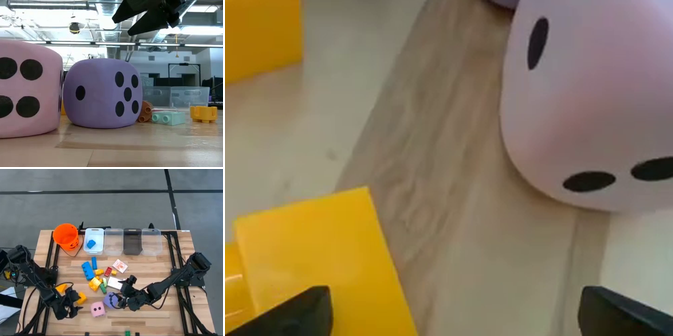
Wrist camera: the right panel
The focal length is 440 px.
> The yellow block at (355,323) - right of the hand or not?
no
